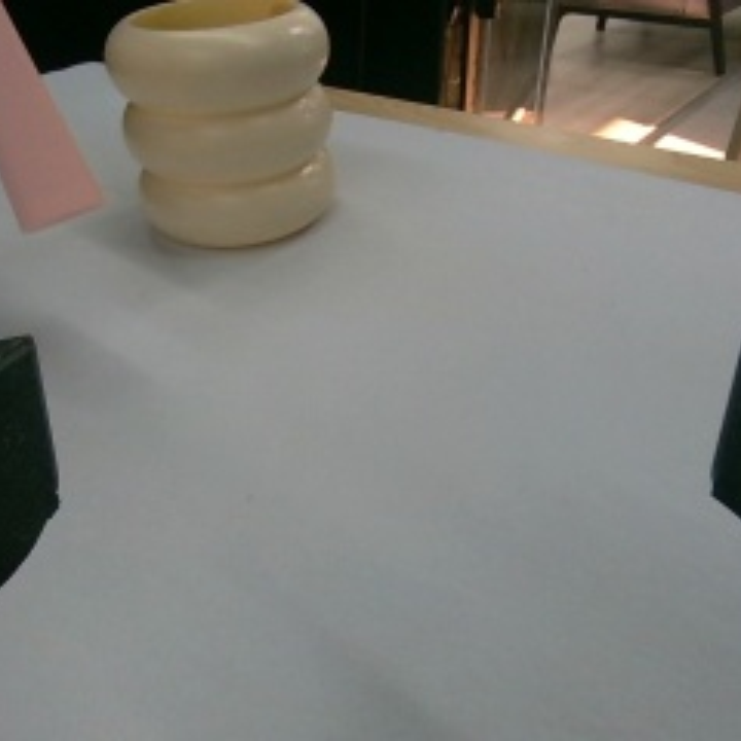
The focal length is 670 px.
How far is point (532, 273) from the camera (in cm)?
30.2
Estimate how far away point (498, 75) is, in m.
1.719
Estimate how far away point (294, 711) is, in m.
0.153
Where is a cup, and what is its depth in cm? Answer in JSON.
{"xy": [223, 125], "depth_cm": 29.6}
